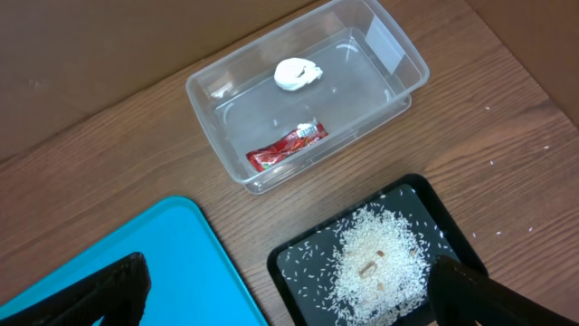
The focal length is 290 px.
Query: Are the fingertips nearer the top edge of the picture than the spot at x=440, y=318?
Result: Yes.
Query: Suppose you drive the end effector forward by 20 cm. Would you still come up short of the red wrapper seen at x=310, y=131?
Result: Yes.
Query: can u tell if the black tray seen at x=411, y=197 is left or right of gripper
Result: Easy: right.
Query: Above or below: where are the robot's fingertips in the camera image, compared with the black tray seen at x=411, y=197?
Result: In the camera image, the robot's fingertips are below the black tray seen at x=411, y=197.
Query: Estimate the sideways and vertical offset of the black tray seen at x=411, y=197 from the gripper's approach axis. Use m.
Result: Aligning the claw with the black tray seen at x=411, y=197 in the tool frame takes 0.198 m to the right and 0.177 m down.
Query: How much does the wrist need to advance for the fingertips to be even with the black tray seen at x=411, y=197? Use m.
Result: About 0.334 m.
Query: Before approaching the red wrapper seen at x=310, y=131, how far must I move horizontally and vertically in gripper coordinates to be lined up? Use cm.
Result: Shift 3.7 cm to the right and 8.7 cm down.
